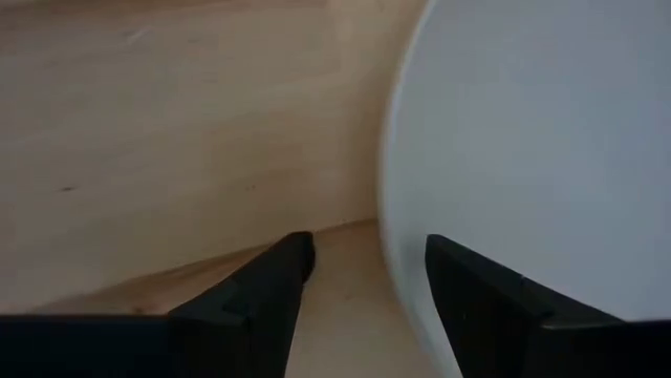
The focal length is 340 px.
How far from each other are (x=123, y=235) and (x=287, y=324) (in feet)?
0.192

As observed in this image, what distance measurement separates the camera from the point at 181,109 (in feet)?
0.334

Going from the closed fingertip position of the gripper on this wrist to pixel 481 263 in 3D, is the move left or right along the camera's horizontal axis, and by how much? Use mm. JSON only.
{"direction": "right", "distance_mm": 24}

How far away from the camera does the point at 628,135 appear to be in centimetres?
12.7

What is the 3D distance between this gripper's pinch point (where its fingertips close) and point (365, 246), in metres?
0.005

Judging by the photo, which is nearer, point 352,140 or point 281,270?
point 281,270

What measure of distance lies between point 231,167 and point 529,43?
10.8 centimetres

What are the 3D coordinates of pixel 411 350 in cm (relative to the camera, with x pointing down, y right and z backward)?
(5.7, 2.7, -12.3)

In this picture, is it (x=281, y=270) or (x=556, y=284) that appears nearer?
(x=281, y=270)

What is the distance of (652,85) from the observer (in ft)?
0.415

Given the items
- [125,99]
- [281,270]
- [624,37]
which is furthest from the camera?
[624,37]

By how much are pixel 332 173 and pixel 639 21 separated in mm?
125

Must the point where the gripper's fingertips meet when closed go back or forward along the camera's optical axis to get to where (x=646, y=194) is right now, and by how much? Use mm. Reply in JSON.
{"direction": "forward", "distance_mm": 22}

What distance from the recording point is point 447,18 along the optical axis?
4.25 inches

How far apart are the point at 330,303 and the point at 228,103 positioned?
0.240 feet

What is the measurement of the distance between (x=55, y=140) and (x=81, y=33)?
1.23 inches

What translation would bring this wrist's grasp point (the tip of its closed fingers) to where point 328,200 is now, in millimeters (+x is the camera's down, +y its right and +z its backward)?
(-17, -13, -2)

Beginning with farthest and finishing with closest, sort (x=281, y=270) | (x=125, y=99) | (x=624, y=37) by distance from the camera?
(x=624, y=37), (x=125, y=99), (x=281, y=270)

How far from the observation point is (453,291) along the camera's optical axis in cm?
8.5

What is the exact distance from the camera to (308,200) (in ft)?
0.363

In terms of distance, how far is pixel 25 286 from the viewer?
0.325 ft

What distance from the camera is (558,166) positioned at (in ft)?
0.402

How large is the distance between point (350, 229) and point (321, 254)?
1.3 centimetres

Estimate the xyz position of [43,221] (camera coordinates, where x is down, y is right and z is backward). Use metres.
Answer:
(0.008, -0.086, -0.098)

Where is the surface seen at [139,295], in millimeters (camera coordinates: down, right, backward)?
(32, -61, -104)

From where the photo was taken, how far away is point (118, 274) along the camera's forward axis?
103 millimetres

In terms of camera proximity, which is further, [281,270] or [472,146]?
[472,146]
